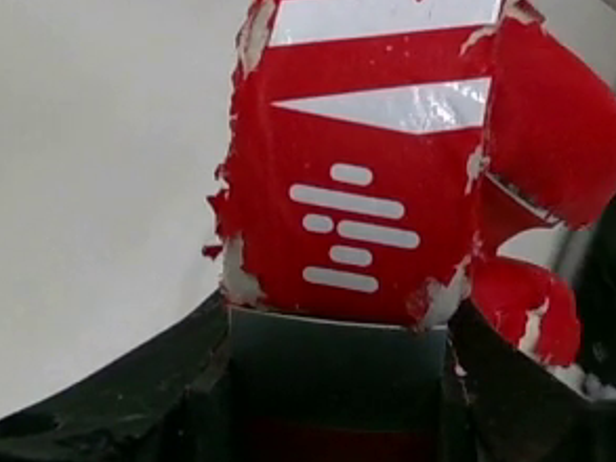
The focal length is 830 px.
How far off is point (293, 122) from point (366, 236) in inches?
0.57

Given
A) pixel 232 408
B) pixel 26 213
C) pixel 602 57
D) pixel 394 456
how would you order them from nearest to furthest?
1. pixel 394 456
2. pixel 232 408
3. pixel 26 213
4. pixel 602 57

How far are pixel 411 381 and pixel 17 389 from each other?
1.408ft

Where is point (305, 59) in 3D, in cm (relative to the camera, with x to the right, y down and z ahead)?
(0.0, -1.8, 8.6)

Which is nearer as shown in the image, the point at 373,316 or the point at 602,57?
the point at 373,316

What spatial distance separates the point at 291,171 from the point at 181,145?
50.1cm

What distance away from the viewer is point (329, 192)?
0.289 feet

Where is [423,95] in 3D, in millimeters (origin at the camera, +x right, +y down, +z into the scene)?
(12, -14, 85)

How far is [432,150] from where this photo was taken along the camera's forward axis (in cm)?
8.5

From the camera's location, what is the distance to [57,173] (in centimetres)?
54.2

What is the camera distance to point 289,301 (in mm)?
96

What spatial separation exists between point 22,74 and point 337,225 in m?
0.524

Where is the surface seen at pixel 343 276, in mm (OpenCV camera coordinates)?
(4, 5, 93)

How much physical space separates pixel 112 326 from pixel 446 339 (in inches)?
17.12

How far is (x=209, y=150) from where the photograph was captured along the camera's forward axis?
585 millimetres

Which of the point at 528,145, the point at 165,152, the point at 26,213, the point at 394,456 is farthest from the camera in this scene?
the point at 165,152

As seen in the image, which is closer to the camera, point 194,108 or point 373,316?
point 373,316

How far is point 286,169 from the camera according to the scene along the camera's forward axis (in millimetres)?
89

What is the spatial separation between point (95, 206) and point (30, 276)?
0.061 metres

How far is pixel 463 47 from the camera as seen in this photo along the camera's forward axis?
8.5 centimetres

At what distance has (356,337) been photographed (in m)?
0.101

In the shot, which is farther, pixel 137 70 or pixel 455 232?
pixel 137 70

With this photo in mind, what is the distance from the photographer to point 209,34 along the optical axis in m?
0.629
